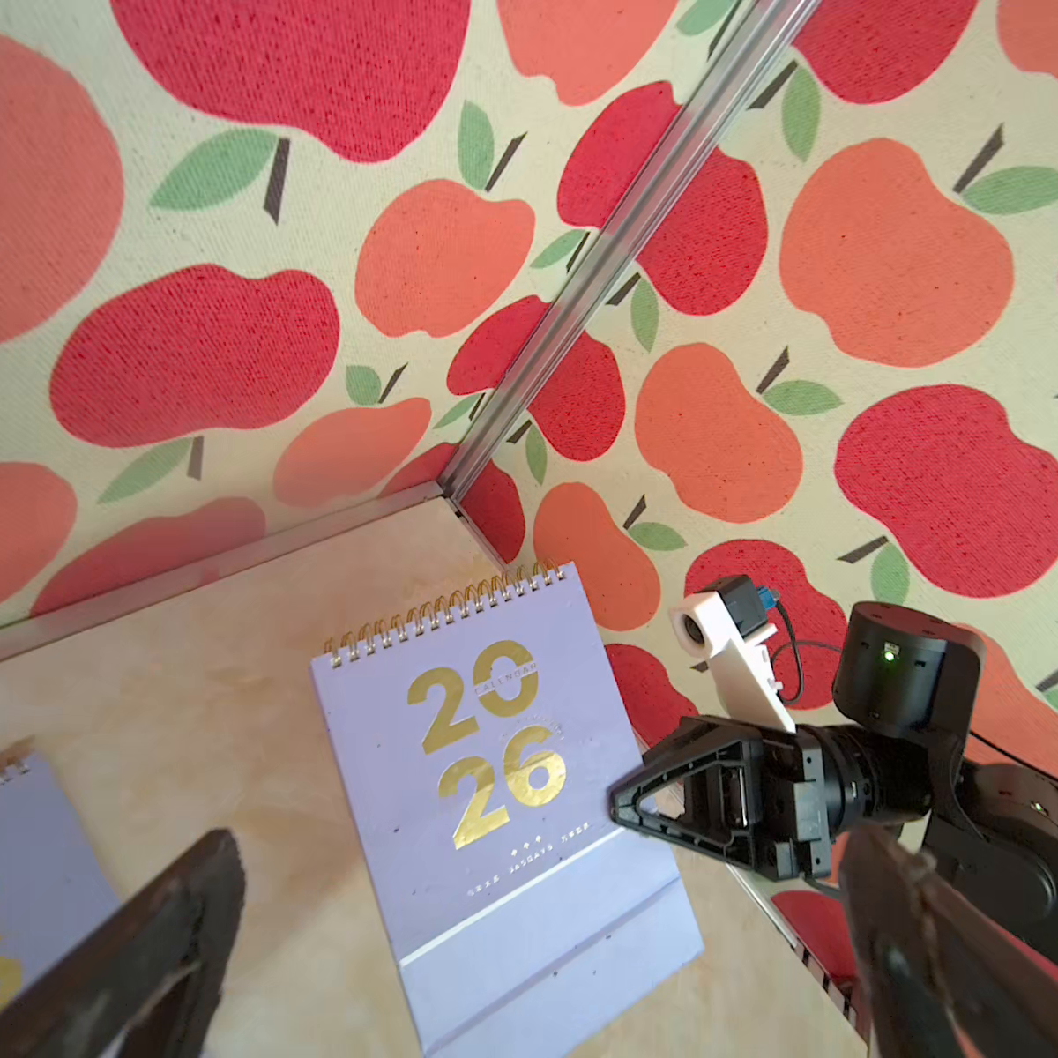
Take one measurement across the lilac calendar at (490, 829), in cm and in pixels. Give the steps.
True size ≈ 12.1 cm
Opposite edges: (369, 870), (606, 792)
Apparent size = √((606 - 369)² + (870 - 792)²) = 250 px
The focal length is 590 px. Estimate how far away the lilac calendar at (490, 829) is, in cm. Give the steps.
Depth = focal length · true size / apparent size = 590 · 12.1 / 250 = 28.6 cm
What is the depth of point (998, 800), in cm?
30.4
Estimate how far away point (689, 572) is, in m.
0.658
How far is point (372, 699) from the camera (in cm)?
27.8
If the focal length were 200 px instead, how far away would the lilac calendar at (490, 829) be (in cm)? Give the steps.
Depth = focal length · true size / apparent size = 200 · 12.1 / 250 = 9.7 cm
